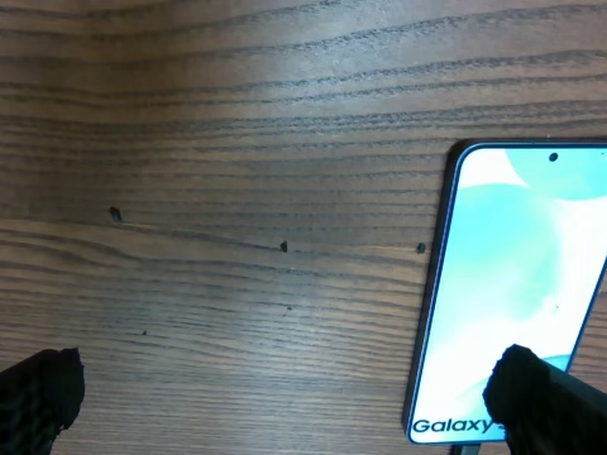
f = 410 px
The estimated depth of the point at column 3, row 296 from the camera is 16.4 centimetres.
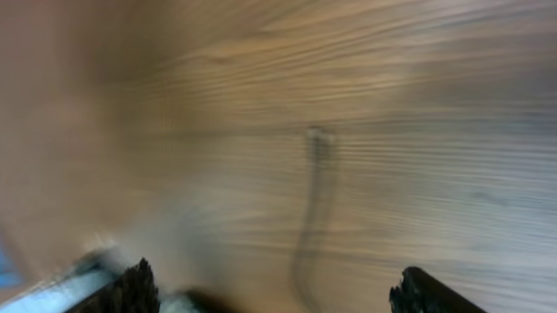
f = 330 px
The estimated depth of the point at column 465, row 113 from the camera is 17.7 centimetres.
